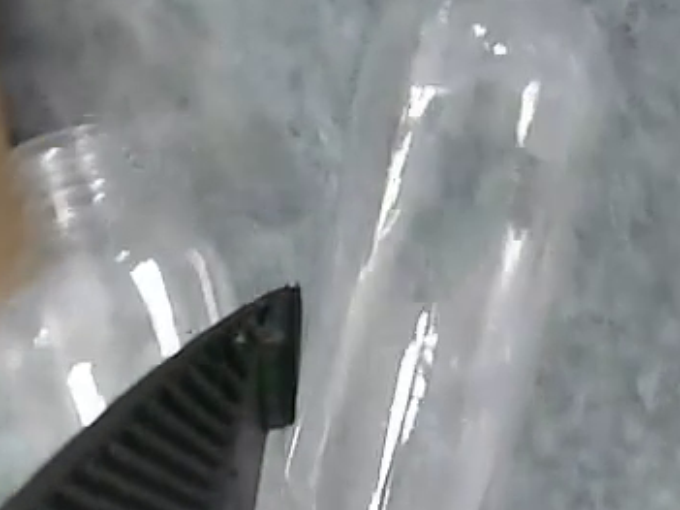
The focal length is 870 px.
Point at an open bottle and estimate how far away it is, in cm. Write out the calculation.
Pixel: (456, 237)
Edges: (342, 194), (567, 245)
Apparent size = √((567 − 342)² + (245 − 194)²) = 231 px
True size ≈ 4.7 cm
Depth = focal length × true size ÷ apparent size = 870 × 4.7 ÷ 231 = 17.7 cm
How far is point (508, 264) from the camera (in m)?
0.179
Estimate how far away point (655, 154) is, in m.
0.174
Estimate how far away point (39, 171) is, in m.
0.176
